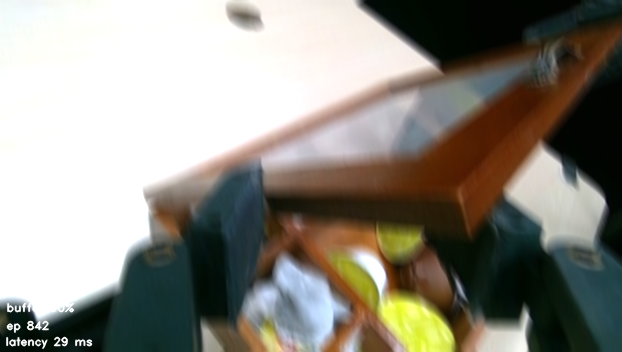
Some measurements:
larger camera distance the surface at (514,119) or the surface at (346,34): the surface at (346,34)
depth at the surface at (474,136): 97 mm
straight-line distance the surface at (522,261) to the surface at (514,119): 47 mm
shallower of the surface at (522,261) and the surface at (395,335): the surface at (522,261)
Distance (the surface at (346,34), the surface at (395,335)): 460 mm
